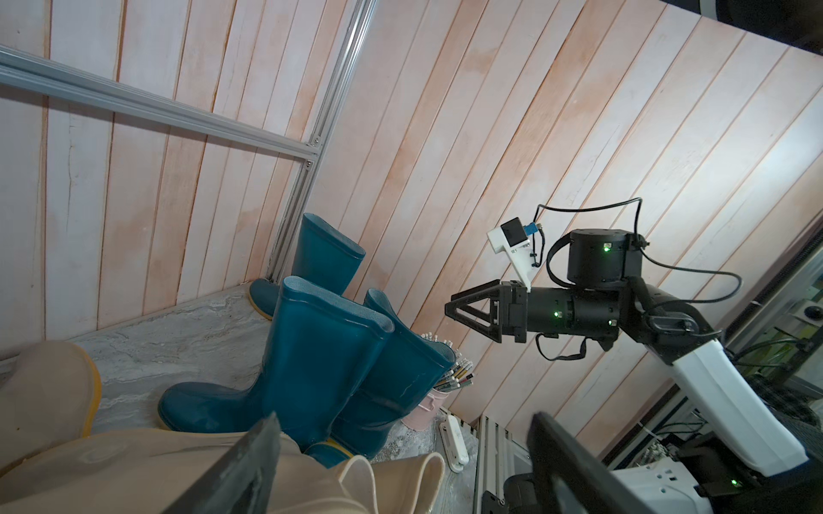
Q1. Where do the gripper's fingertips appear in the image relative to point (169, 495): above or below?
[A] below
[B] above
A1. [B]

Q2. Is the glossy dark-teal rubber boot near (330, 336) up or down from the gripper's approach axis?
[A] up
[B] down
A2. [B]

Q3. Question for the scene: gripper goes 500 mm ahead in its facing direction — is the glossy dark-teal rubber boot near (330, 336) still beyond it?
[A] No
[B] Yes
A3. [A]

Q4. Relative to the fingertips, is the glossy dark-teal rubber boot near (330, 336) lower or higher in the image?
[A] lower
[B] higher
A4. [B]

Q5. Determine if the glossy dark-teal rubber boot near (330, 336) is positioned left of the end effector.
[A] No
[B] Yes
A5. [B]

